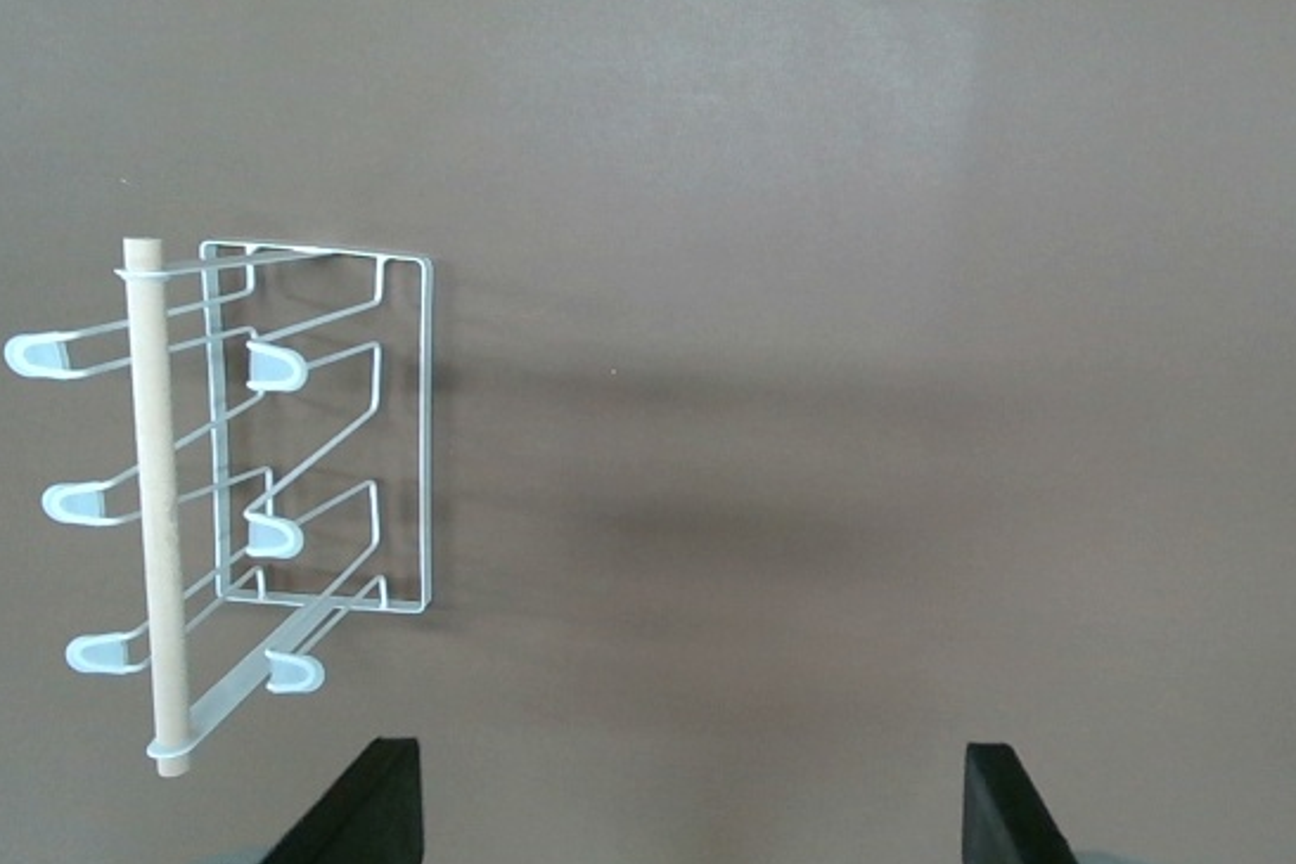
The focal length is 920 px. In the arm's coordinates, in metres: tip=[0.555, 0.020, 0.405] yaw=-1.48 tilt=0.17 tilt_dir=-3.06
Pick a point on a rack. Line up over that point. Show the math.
Rack: pixel (266, 531)
Going straight down, the gripper lands at: (738, 339)
Gap right in the image ≈ -0.215 m
Gap up in the image ≈ -0.055 m
Image right, in the arm's axes = (cos(yaw), sin(yaw)) = (cos(-1.48), sin(-1.48)) = (0.091, -0.996)
Image up, in the arm's axes = (-sin(yaw), cos(yaw)) = (0.996, 0.091)
Move = gap right * image right + gap up * image up = -0.215 * (0.091, -0.996) + (-0.055) * (0.996, 0.091) = (-0.074, 0.209) m
New position = tip + move = (0.555, 0.020) + (-0.074, 0.209) = (0.481, 0.229) m
Distance to move = sqrt((-0.074)^2 + 0.209^2) = 0.222 m
Lined up before the move (within 0.02 m)? 0.222 >= 0.02, so no
